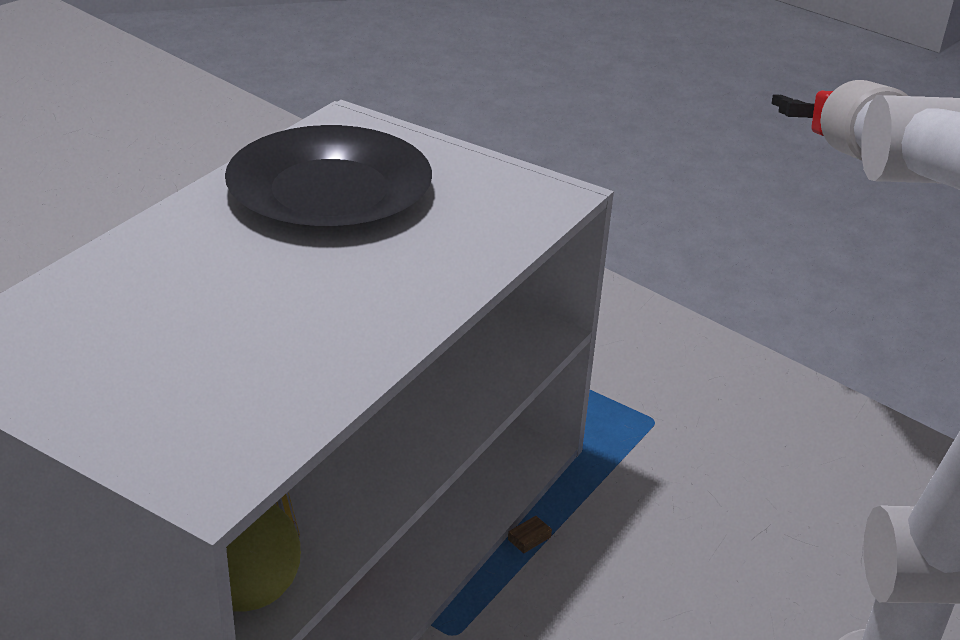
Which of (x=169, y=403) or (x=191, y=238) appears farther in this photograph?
(x=191, y=238)

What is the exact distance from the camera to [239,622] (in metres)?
0.826

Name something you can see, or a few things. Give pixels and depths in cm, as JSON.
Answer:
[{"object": "block", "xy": [529, 534], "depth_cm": 109.2}]

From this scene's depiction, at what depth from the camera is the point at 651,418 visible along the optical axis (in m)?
1.245

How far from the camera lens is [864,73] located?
341.8 centimetres

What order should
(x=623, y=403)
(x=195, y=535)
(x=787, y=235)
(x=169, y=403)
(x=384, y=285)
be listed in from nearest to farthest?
(x=195, y=535), (x=169, y=403), (x=384, y=285), (x=623, y=403), (x=787, y=235)

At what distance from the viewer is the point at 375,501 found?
92.3cm

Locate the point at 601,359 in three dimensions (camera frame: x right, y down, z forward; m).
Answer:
(0.128, 0.042, 1.320)

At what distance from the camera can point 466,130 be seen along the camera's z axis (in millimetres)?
3041

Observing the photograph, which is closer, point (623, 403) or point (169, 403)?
point (169, 403)

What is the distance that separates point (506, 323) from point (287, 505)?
295 mm

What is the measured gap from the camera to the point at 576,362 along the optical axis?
1.135 meters

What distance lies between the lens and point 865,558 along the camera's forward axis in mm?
914

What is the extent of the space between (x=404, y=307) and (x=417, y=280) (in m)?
0.036

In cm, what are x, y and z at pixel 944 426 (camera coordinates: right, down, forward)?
(81.6, 18.7, 220.7)

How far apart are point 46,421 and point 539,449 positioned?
0.527m

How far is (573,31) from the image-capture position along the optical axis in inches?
140.33

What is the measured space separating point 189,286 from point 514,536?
37.2cm
